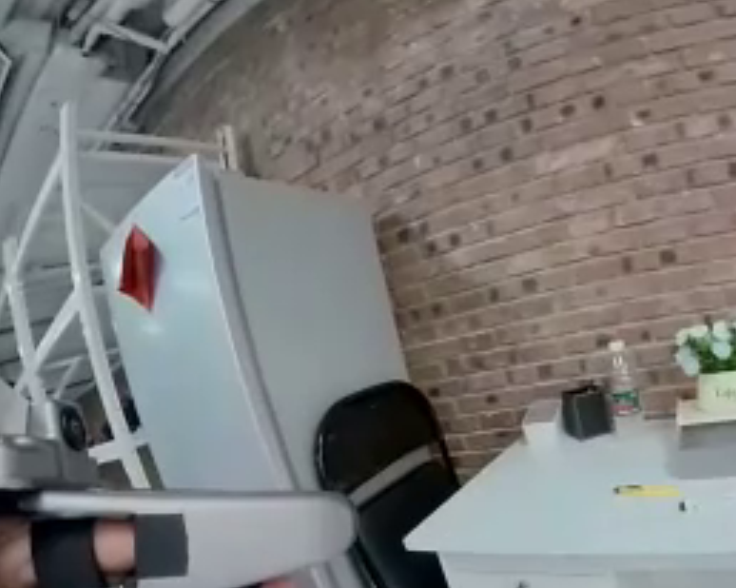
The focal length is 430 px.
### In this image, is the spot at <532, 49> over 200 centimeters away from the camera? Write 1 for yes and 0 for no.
0

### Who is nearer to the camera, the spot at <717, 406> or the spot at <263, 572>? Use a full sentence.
Between the spot at <717, 406> and the spot at <263, 572>, the one closer to the camera is the spot at <263, 572>.

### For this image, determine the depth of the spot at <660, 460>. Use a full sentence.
The spot at <660, 460> has a depth from the camera of 62 centimeters.

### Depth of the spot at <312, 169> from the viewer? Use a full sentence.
The spot at <312, 169> has a depth from the camera of 158 centimeters.

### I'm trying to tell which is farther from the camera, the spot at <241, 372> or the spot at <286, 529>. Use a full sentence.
Between the spot at <241, 372> and the spot at <286, 529>, the one lying at greater depth is the spot at <241, 372>.

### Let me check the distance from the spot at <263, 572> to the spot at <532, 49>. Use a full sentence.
A straight line from the spot at <263, 572> to the spot at <532, 49> would be 129 centimeters long.

